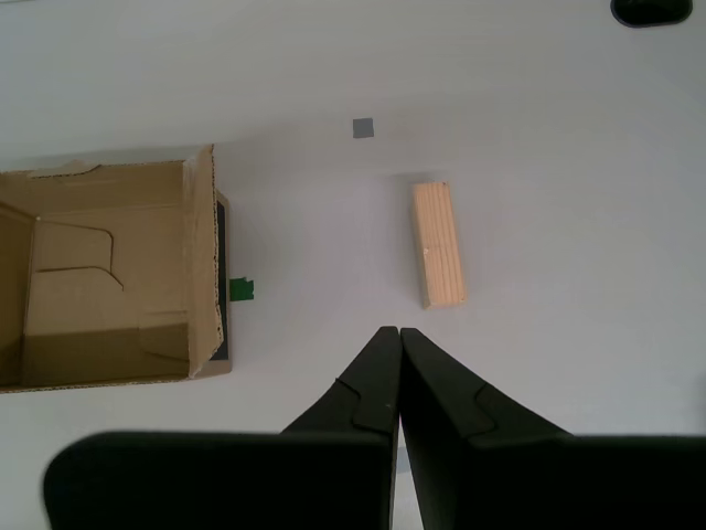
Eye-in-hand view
In this photo, does the point at x=64, y=194 lie less than 20 cm from the point the shot was taken from? True or false?
false

Kindly provide the distance between the point at x=316, y=169 and the point at x=658, y=243. Answer in a sentence.
Taking depth into account, the point at x=316, y=169 and the point at x=658, y=243 are 39.9 cm apart.

Give the depth of the point at x=247, y=226 relative to the camera. Answer in a sentence.
Measured from the camera, the point at x=247, y=226 is 50.2 cm away.

Give me the depth of the point at x=316, y=169. Answer in a sentence.
The point at x=316, y=169 lies at roughly 51.1 cm from the camera.

